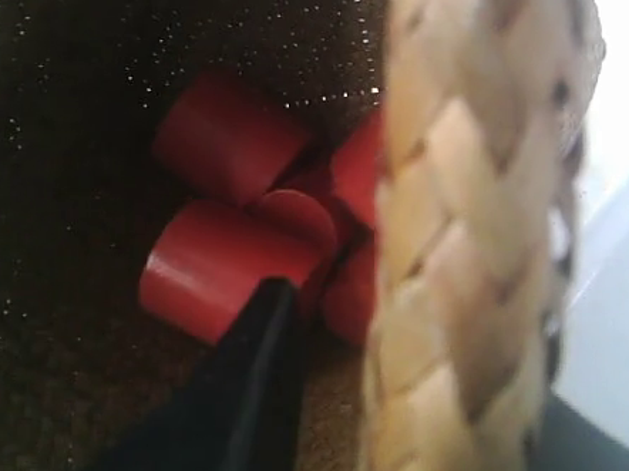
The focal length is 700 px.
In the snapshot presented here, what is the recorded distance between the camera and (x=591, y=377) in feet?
1.070

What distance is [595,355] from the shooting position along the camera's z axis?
1.077 ft

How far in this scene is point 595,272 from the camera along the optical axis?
1.111 ft

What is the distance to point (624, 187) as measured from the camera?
34.7 cm

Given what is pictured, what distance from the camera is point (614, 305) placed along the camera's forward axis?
333 millimetres
